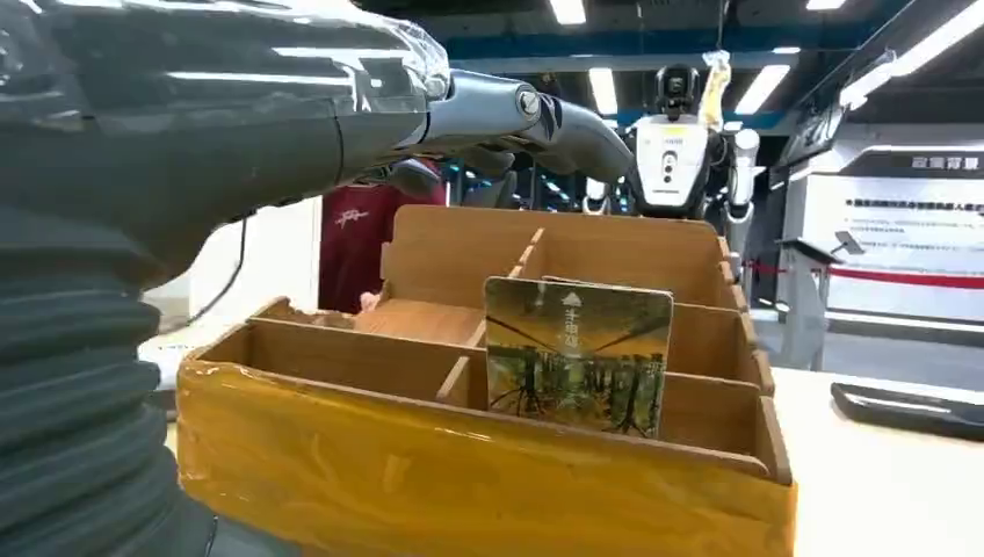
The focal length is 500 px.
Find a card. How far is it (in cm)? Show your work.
Pixel: (576, 333)
Endpoints: (486, 344), (665, 365)
Apparent size = √((665 - 486)² + (365 - 344)²) = 180 px
Physical size ≈ 5.3 cm
Distance = focal length × physical size / apparent size = 500 × 5.3 / 180 = 14.7 cm
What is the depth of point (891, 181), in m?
5.022
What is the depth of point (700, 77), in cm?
201.0
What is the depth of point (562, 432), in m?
0.141
